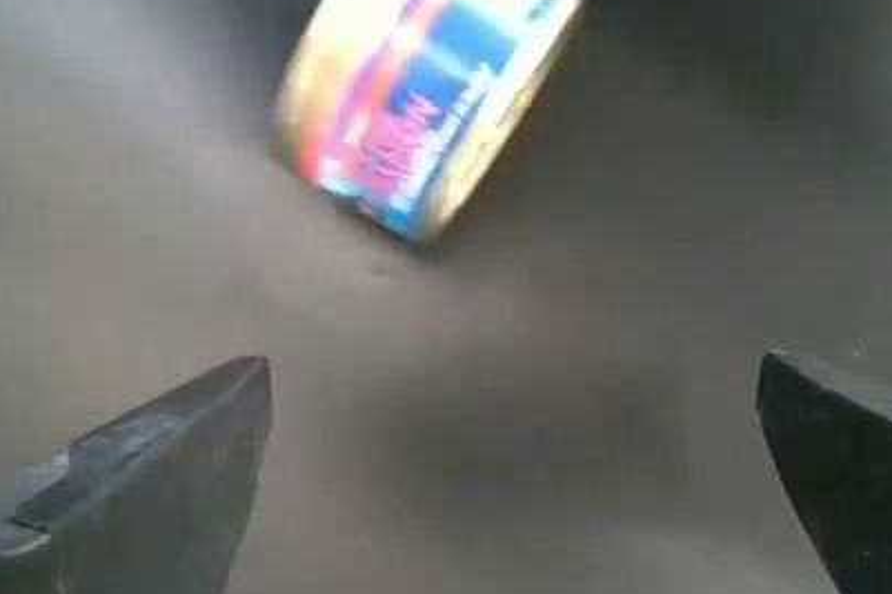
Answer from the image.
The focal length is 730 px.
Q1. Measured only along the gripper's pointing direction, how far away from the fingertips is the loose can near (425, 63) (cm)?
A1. It's 8.1 centimeters.

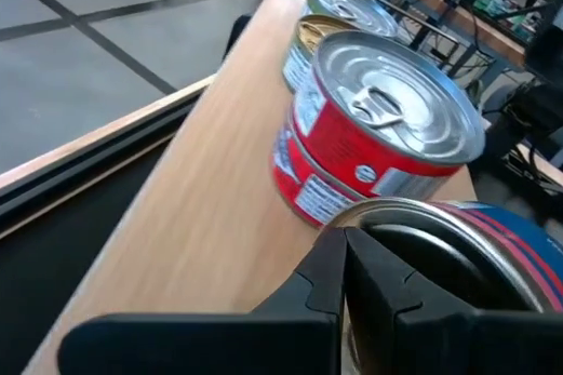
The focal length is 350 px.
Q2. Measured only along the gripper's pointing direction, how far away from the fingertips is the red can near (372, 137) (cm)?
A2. It's 3.4 centimeters.

